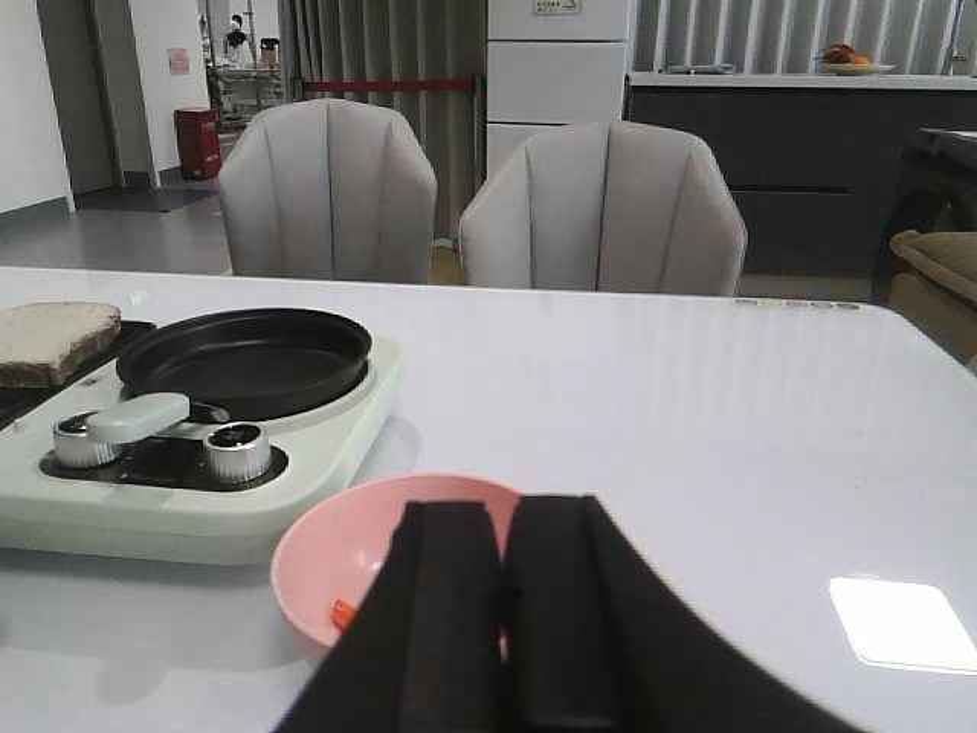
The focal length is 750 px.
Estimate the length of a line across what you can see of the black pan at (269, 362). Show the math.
Actual size ≈ 16.0 cm
Opposite edges: (116, 364), (365, 364)
Size in the image = 365 - 116 = 249 px
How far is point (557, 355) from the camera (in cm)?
72.2
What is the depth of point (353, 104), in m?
1.833
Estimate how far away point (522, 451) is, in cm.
54.7
